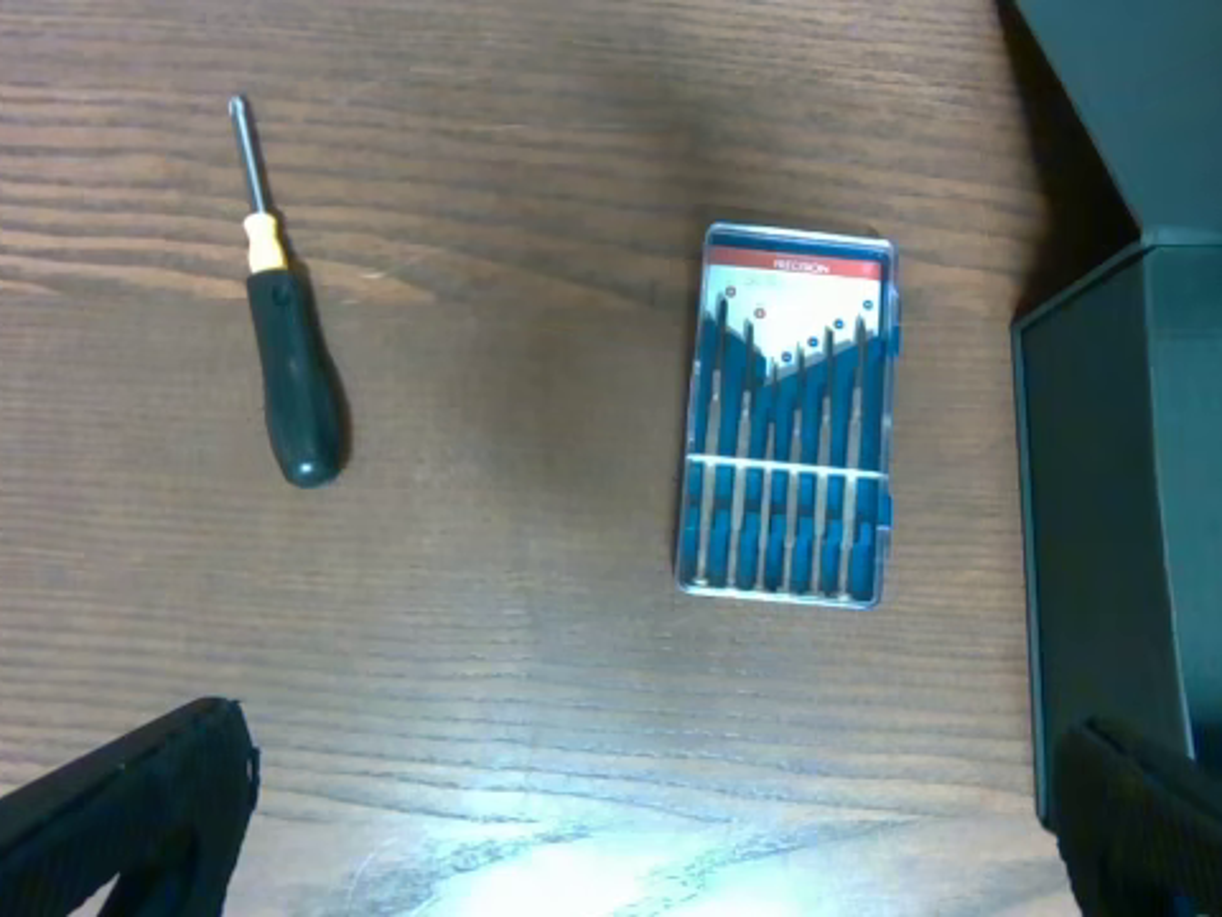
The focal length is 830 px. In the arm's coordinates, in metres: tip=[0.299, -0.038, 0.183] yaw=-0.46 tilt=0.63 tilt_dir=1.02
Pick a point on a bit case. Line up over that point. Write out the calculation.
Bit case: at (787, 495)
Spot straight below the gripper: (622, 653)
Gap right in the picture ~ 0.057 m
Gap up in the picture ~ 0.054 m
Picture right, in the arm's axes = (cos(yaw), sin(yaw)) = (cos(-0.46), sin(-0.46)) = (0.896, -0.444)
Picture up, in the arm's axes = (-sin(yaw), cos(yaw)) = (0.444, 0.896)
Move = gap right * picture right + gap up * picture up = 0.057 * (0.896, -0.444) + 0.054 * (0.444, 0.896) = (0.075, 0.023) m
New position = tip + move = (0.299, -0.038) + (0.075, 0.023) = (0.374, -0.015) m
Length of the move = sqrt(0.075**2 + 0.023**2) = 0.078 m
Lined up to begin with (within 0.02 m)? 0.078 >= 0.02, so no
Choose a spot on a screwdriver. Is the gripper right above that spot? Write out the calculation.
Screwdriver: at (301, 380)
Spot straight below the gripper: (622, 653)
Gap right in the picture ~ -0.109 m
Gap up in the picture ~ 0.090 m
Picture right, in the arm's axes = (cos(yaw), sin(yaw)) = (cos(-0.46), sin(-0.46)) = (0.896, -0.444)
Picture up, in the arm's axes = (-sin(yaw), cos(yaw)) = (0.444, 0.896)
Move = gap right * picture right + gap up * picture up = -0.109 * (0.896, -0.444) + 0.090 * (0.444, 0.896) = (-0.058, 0.129) m
New position = tip + move = (0.299, -0.038) + (-0.058, 0.129) = (0.241, 0.091) m
Length of the move = sqrt((-0.058)**2 + 0.129**2) = 0.141 m
Lined up (within 0.02 m)? 0.141 >= 0.02, so no
